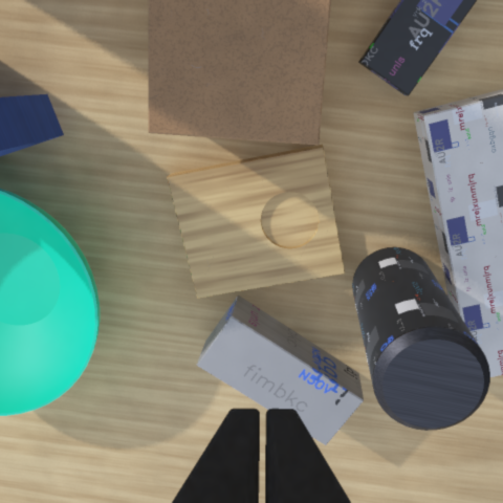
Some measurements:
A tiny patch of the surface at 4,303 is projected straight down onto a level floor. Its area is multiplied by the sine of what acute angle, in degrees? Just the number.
90

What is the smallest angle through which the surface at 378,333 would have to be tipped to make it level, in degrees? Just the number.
90

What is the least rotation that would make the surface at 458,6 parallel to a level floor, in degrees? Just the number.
0

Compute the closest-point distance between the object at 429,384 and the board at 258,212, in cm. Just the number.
0.7

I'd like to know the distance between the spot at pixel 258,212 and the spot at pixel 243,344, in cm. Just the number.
8.4

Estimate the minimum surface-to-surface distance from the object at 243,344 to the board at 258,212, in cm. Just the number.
0.7

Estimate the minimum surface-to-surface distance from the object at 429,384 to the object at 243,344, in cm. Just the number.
4.0

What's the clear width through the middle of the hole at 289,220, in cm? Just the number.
3.7

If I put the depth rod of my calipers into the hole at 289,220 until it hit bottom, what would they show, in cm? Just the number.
0.4

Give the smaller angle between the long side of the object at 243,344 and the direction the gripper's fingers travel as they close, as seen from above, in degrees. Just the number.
33

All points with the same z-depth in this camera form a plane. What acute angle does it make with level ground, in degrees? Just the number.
18

